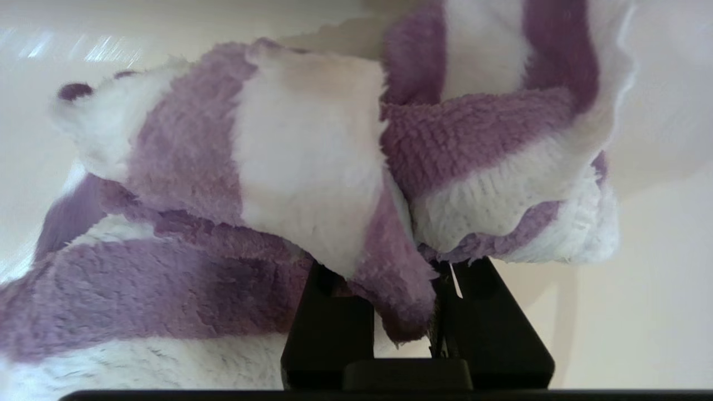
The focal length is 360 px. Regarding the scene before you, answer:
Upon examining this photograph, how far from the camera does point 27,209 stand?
0.157m

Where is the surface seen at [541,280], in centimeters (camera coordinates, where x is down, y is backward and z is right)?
(3.7, -17.9, 9.2)

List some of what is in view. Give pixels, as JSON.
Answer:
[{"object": "purple-and-white striped towel", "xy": [311, 166]}]

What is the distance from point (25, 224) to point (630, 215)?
27.8 cm

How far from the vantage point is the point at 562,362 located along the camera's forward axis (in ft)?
0.612

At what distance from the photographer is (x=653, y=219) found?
0.571ft

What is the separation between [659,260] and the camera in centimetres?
17.8

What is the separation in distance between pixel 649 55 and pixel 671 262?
10.0cm

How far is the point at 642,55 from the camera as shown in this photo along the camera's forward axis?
15.9cm

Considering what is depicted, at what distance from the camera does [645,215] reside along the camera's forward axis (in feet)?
0.570

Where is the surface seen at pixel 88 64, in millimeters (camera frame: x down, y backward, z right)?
(-59, -150, -112)

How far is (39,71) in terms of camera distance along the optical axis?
0.149 metres

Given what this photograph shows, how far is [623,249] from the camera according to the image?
0.581 feet

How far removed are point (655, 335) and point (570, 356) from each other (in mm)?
44

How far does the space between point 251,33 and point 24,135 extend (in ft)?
0.345
